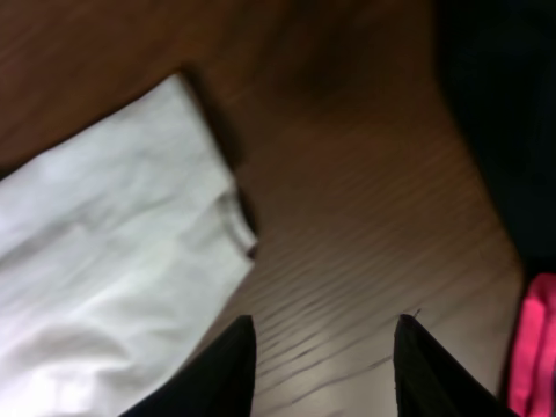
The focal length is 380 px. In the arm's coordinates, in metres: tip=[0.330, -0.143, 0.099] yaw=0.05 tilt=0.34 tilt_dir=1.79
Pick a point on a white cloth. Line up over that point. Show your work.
White cloth: pixel (105, 239)
Where the gripper would land: (338, 252)
Offset right in the image ≈ -0.132 m
Offset up in the image ≈ 0.005 m
Image right, in the arm's axes = (cos(yaw), sin(yaw)) = (cos(0.05), sin(0.05)) = (0.999, 0.050)
Image up, in the arm's axes = (-sin(yaw), cos(yaw)) = (-0.050, 0.999)
Move = offset right · image right + offset up · image up = -0.132 · (0.999, 0.050) + 0.005 · (-0.050, 0.999) = (-0.132, -0.002) m
New position = tip + move = (0.330, -0.143) + (-0.132, -0.002) = (0.198, -0.145) m
Length of the move = √((-0.132)² + (-0.002)²) = 0.132 m
Lined up before the move (within 0.02 m)? 0.132 ≥ 0.02, so no
